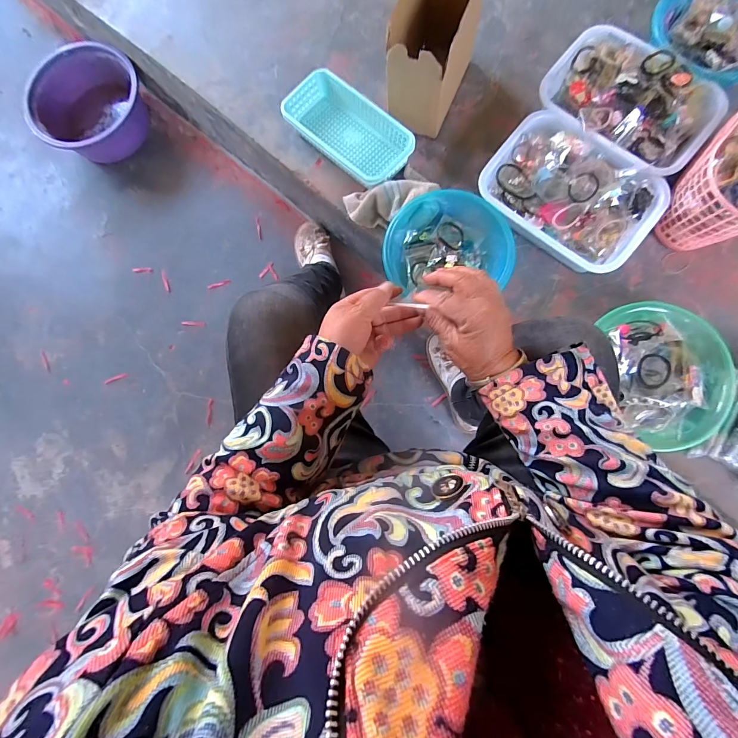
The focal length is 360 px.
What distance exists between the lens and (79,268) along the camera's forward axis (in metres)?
0.950

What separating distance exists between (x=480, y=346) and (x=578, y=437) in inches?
4.57

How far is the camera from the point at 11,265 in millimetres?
955

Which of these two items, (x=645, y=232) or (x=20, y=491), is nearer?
(x=645, y=232)

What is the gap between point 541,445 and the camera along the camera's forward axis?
335 millimetres

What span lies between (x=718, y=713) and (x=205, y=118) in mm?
1166

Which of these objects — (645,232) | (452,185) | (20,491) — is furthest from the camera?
(20,491)

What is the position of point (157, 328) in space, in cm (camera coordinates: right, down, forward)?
(-53.4, -10.3, 91.6)

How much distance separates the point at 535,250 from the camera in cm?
70.4

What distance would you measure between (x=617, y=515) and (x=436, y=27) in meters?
0.876

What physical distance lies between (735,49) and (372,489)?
1013 mm

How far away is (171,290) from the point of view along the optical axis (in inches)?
36.34

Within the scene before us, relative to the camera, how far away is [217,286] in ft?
3.022

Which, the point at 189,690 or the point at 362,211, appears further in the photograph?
the point at 362,211

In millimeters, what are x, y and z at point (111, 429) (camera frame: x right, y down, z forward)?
(-628, 147, 882)

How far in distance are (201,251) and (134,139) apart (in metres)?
0.352

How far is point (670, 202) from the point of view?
62.9 cm

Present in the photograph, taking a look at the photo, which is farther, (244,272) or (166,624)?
(244,272)

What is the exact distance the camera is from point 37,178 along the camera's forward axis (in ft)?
3.205

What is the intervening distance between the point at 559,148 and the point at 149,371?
0.992m

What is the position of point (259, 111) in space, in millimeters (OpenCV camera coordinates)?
(-238, -555, 783)

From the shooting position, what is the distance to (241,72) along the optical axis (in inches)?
31.51

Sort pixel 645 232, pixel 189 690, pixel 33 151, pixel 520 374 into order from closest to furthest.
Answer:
pixel 189 690 < pixel 520 374 < pixel 645 232 < pixel 33 151
